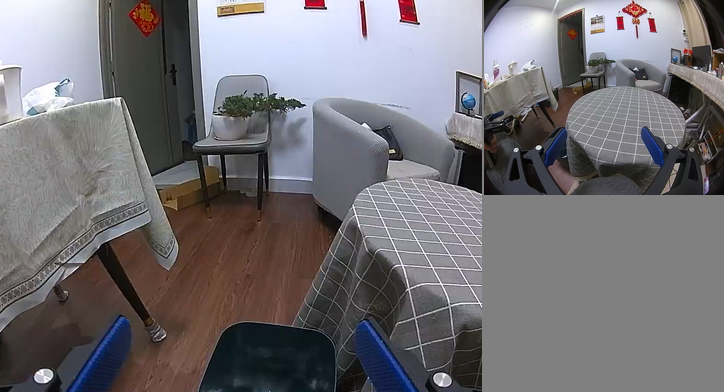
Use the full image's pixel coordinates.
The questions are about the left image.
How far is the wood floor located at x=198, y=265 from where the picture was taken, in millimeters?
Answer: 1205 millimeters
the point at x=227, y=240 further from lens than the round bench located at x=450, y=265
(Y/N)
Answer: Y
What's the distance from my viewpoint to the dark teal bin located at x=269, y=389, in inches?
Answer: 22.9 inches
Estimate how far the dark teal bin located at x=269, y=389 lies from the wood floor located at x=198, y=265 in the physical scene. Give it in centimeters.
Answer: 69.9 centimeters
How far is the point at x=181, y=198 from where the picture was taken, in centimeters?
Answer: 179.3 centimeters
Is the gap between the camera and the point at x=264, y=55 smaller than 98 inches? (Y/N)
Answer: Y
